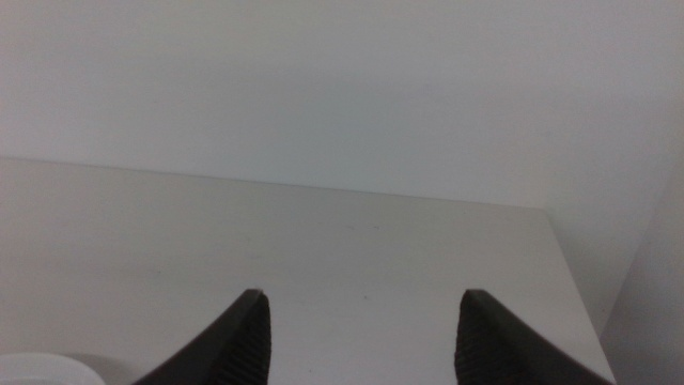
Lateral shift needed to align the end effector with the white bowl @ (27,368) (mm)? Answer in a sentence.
Seen from the wrist camera, the white bowl is offset from the fingertips by 274 millimeters left.

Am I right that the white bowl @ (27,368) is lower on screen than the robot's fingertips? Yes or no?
Yes.

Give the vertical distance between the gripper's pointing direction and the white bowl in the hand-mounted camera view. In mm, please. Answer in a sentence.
The up/down offset of the white bowl from the tool axis, in the end effector's frame, is 209 millimeters down.

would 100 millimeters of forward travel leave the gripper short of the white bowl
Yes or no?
Yes

